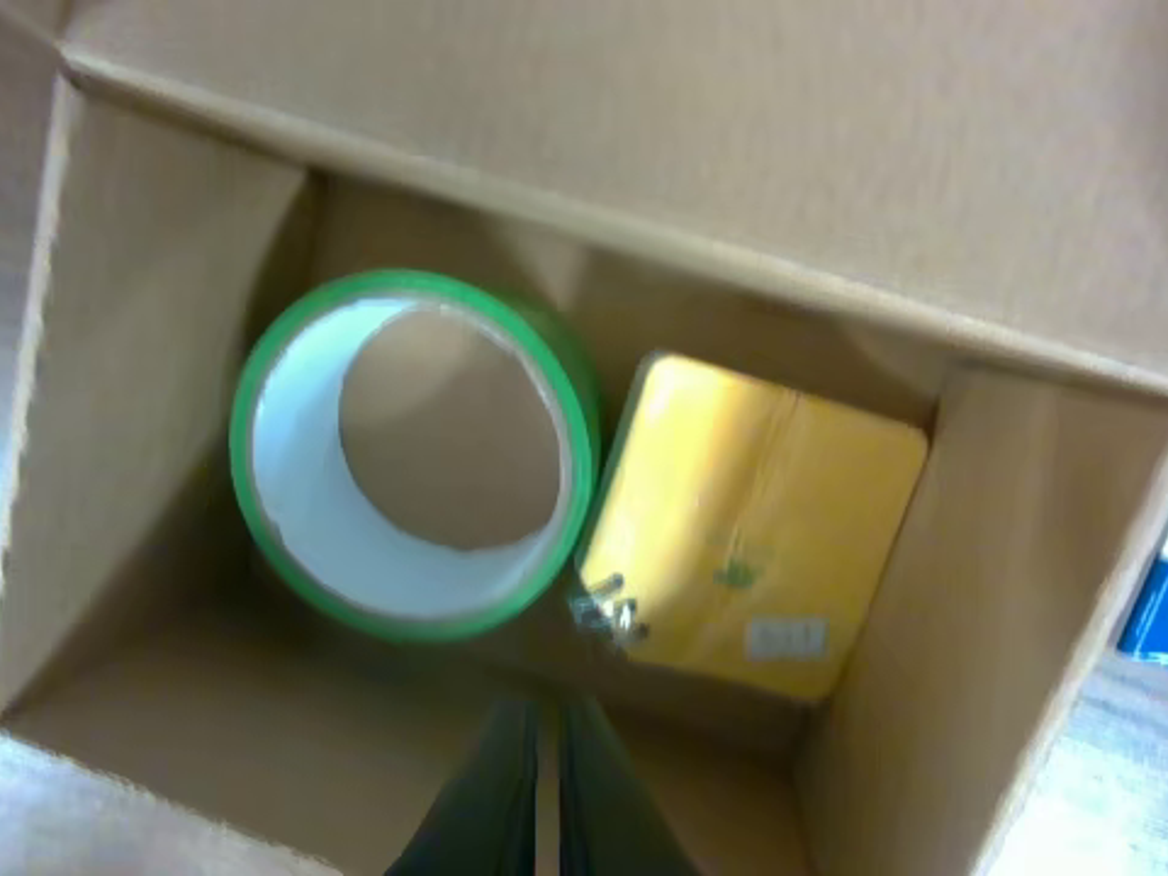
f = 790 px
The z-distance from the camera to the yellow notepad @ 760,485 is 20.4 centimeters.
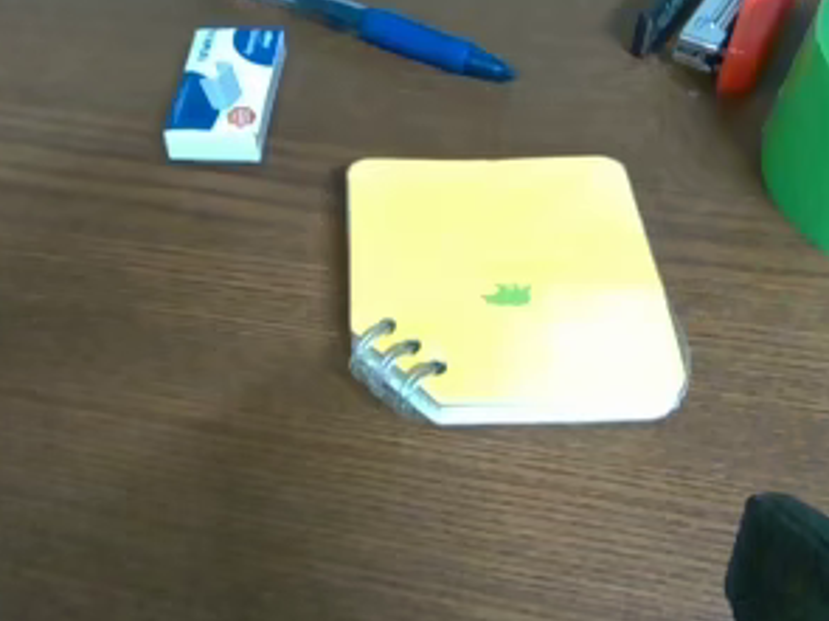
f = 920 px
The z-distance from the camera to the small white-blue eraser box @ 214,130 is 28.5 centimeters.
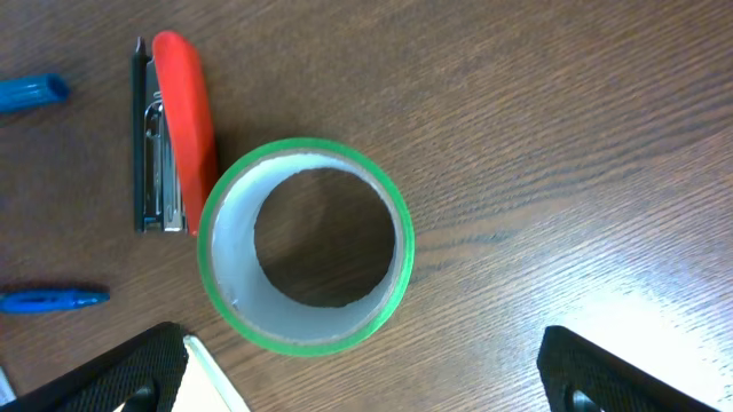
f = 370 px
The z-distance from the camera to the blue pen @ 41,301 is 20.0 centimeters.
